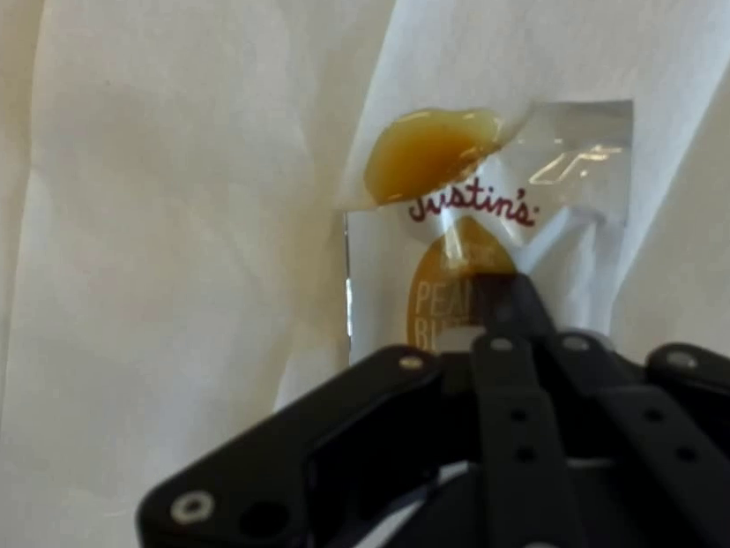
Query: For the longest reach from an image edge to the silvery-white rectangular foil sachet near column 495, row 239, should the arm enter from the right or left edge?
(A) left
(B) right
Result: A
Query: After applying np.flipud to the image, which would appear lower, the silvery-white rectangular foil sachet near column 495, row 239 or the glossy amber pool?
(A) the glossy amber pool
(B) the silvery-white rectangular foil sachet
Result: A
